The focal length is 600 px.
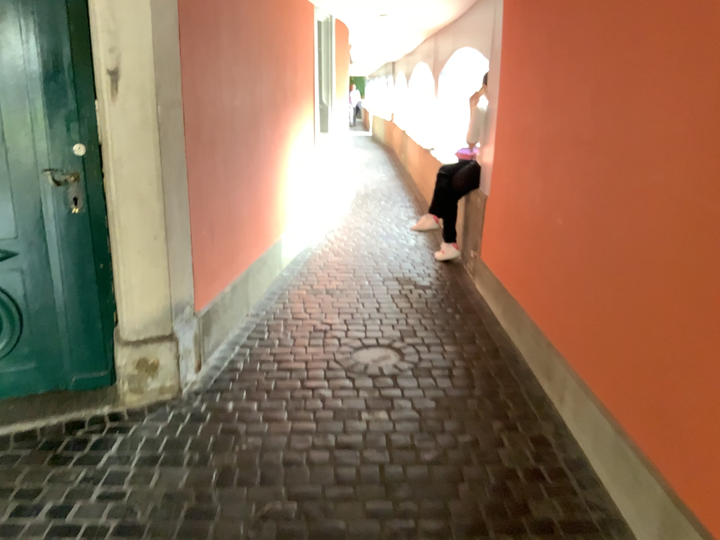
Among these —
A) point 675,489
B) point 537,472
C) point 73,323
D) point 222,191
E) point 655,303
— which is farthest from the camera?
point 222,191

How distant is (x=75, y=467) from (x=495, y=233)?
2.67m

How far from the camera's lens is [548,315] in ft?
9.23

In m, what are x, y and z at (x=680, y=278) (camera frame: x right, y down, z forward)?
(0.92, 0.02, 1.70)

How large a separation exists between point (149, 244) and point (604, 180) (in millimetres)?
1783

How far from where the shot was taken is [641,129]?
6.35 ft

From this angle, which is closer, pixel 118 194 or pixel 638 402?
pixel 638 402

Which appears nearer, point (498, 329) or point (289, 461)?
point (289, 461)

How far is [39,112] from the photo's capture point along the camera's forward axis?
2330mm

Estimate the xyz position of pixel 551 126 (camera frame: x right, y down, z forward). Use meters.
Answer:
(0.91, -0.66, 2.79)

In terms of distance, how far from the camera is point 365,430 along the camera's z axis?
2471mm

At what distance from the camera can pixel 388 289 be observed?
421 centimetres

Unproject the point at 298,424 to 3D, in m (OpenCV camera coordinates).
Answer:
(-0.23, 0.64, 2.51)

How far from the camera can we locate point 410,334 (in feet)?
11.3

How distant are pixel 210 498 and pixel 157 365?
28.5 inches

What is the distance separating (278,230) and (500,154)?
1.65 m

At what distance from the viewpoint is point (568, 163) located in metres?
2.57

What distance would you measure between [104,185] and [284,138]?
2.09 metres

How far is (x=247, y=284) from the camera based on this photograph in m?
3.61

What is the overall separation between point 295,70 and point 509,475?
3.42 m

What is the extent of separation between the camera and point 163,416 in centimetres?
257

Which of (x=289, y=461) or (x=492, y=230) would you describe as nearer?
(x=289, y=461)

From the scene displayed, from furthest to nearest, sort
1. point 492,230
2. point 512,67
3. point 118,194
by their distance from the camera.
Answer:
point 492,230
point 512,67
point 118,194
